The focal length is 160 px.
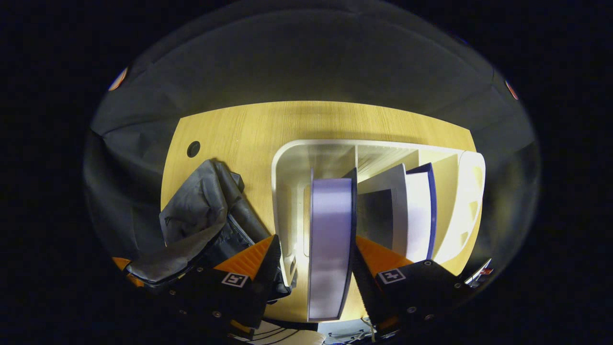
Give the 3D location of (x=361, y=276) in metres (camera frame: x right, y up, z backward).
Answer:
(0.039, -0.082, -0.084)

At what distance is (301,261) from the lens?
1.001 ft

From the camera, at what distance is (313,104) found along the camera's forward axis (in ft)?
1.178

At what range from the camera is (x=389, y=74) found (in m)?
0.196

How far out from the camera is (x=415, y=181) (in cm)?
9.5

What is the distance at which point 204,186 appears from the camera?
291mm

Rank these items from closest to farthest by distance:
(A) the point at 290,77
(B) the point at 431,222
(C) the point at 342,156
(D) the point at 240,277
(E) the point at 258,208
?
(D) the point at 240,277 < (B) the point at 431,222 < (C) the point at 342,156 < (A) the point at 290,77 < (E) the point at 258,208

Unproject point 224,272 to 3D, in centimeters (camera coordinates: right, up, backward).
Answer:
(-5.2, -6.8, -6.7)

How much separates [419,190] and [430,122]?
0.437 meters

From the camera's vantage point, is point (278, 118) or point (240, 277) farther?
point (278, 118)

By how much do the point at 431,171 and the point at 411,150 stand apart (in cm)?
8.1

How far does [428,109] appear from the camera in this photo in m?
0.298

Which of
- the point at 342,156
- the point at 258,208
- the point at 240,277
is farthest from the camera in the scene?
the point at 258,208

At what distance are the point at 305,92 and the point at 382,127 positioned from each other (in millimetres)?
215

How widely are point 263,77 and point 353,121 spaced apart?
0.790 ft

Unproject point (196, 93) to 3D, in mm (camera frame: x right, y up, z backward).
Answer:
(-264, 222, -236)

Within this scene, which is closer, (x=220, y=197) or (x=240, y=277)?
(x=240, y=277)

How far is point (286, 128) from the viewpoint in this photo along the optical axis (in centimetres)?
35.9

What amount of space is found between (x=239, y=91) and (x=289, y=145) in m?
0.279

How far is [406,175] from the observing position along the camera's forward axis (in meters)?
0.098

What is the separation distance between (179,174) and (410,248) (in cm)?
54.8

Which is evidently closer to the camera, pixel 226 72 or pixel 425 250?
pixel 425 250

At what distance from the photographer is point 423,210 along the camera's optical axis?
0.294 ft
